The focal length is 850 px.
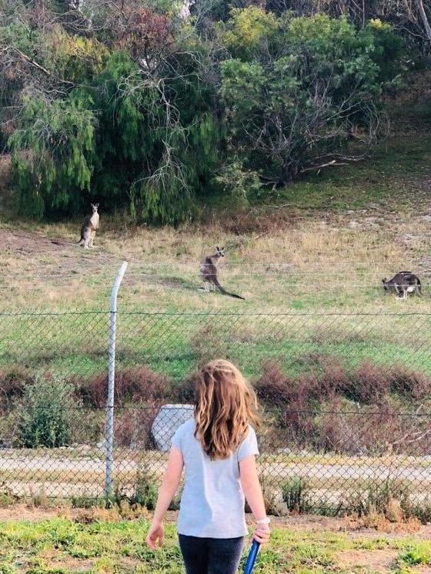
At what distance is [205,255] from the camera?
25.8 m

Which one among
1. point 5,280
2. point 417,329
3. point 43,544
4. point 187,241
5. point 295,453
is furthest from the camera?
point 187,241

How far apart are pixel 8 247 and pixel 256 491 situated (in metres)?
23.3

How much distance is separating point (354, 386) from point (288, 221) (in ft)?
53.6

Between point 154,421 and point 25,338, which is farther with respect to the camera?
point 25,338

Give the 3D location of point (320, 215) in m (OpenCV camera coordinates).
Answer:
(3.71, -2.51, 30.00)

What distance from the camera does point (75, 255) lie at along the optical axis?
25.8 metres

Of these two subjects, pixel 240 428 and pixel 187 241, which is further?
pixel 187 241

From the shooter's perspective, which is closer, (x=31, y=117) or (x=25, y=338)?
(x=25, y=338)

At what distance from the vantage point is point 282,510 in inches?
300

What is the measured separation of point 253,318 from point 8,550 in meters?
11.8

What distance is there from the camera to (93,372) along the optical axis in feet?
46.9

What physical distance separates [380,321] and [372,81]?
17.3m

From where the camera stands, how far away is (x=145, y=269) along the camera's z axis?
23922 mm

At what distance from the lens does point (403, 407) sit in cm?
1321

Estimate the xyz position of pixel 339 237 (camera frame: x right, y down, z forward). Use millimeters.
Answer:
(3951, -1588, 27188)

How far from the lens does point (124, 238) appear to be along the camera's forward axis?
93.1ft

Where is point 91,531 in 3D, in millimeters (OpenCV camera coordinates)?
(-996, 1959, 6812)

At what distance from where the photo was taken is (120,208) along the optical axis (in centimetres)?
3084

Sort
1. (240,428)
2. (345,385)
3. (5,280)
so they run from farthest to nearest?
1. (5,280)
2. (345,385)
3. (240,428)

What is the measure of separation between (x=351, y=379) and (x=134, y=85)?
19.0 m

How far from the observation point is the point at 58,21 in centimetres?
3269

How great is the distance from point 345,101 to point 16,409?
2356 centimetres
